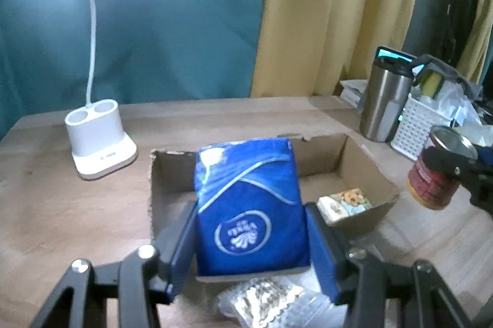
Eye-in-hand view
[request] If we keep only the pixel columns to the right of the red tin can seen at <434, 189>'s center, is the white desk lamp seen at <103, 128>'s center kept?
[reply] no
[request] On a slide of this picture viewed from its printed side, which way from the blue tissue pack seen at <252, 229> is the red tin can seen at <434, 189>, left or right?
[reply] right
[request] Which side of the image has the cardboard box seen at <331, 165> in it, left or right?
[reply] right
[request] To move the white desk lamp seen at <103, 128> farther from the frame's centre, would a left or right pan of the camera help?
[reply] right
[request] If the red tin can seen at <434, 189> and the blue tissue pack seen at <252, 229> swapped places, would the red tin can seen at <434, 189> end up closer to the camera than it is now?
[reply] yes
